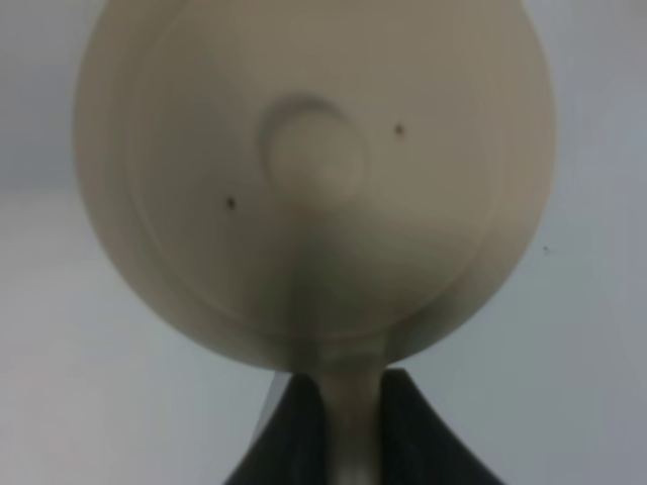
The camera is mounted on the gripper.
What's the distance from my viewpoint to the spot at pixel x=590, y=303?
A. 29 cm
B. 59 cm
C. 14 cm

A

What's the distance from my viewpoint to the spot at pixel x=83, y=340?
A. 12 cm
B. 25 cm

B

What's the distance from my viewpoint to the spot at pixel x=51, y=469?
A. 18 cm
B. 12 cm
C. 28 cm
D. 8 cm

C

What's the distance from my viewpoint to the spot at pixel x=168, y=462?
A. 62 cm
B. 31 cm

B

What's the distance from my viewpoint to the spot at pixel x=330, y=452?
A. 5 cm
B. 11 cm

B

